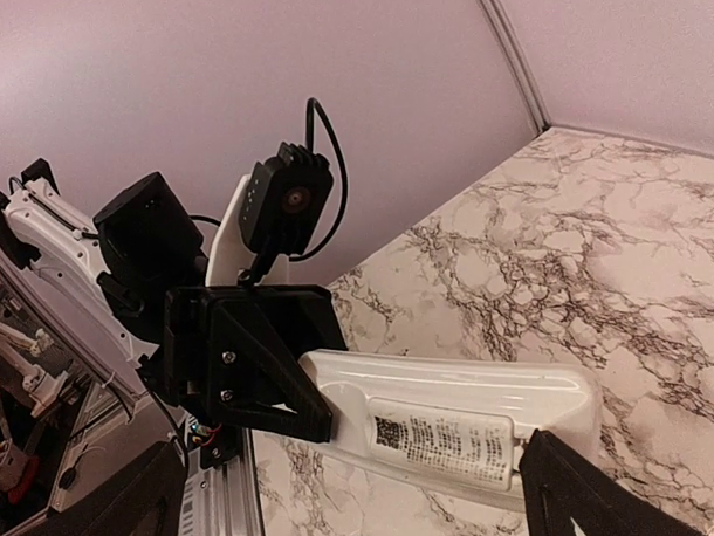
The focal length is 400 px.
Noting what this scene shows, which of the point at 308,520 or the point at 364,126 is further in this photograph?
the point at 364,126

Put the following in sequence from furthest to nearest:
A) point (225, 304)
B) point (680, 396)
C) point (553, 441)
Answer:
point (680, 396) > point (225, 304) > point (553, 441)

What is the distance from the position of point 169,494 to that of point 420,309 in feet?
1.436

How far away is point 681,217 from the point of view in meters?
0.357

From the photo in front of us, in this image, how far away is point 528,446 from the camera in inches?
3.74

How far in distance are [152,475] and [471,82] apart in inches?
30.80

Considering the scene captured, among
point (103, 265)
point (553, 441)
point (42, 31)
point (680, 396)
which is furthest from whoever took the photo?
point (42, 31)

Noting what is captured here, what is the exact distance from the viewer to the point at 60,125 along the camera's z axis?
50.1 cm

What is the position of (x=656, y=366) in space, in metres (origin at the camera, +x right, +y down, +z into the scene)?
(0.251, 0.083, 0.268)

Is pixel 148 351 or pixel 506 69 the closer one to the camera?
pixel 148 351

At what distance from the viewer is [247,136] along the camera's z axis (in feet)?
2.004

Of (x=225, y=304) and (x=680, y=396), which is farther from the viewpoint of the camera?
(x=680, y=396)

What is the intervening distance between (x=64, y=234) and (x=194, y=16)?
1.364 ft

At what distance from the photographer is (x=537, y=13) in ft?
1.828

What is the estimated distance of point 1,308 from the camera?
721mm

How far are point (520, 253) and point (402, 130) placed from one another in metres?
0.333

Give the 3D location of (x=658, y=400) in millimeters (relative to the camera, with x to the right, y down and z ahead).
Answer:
(239, 105, 247)

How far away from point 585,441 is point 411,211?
67.2cm

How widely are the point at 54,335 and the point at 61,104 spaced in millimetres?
427

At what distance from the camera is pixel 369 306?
567 millimetres

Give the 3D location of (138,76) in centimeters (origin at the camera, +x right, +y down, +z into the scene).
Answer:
(-34.2, -30.0, 52.1)

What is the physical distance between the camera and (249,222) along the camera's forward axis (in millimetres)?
190

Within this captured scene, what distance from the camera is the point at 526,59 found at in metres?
0.672
